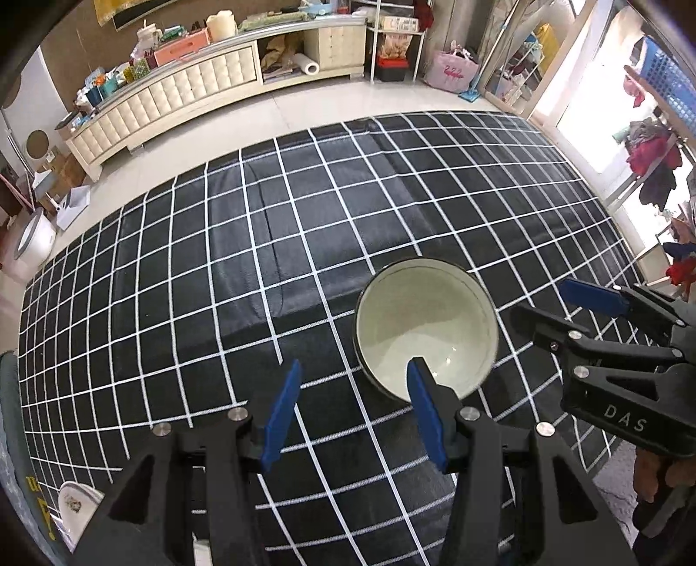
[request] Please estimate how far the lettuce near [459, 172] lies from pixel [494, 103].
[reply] can't see any lettuce
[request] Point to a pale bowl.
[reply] [424, 327]
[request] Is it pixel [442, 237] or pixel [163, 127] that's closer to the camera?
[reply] pixel [442, 237]
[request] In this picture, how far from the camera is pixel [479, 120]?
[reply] roughly 0.359m
